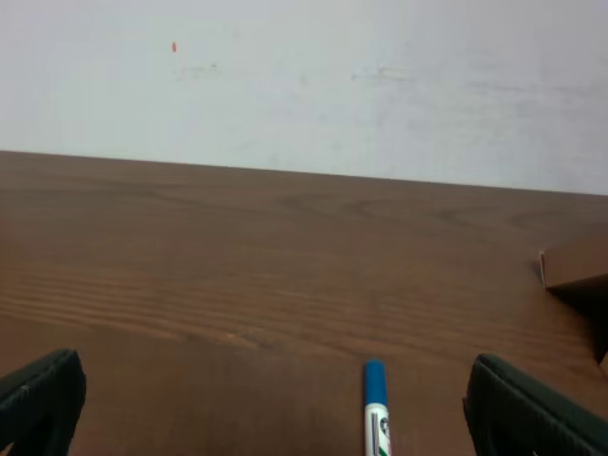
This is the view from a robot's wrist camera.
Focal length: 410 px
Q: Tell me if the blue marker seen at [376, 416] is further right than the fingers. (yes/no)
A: Yes
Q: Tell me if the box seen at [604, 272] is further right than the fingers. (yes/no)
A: Yes
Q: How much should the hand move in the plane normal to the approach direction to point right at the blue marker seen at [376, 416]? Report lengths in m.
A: right 0.067, then down 0.148
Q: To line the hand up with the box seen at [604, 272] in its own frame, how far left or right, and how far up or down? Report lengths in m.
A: right 0.260, then down 0.098
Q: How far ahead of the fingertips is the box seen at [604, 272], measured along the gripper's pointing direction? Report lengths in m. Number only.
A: 0.200
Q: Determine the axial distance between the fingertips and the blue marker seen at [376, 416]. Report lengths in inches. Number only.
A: 4.3
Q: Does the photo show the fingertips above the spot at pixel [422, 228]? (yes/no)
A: No
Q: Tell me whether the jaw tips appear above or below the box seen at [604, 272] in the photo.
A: Below
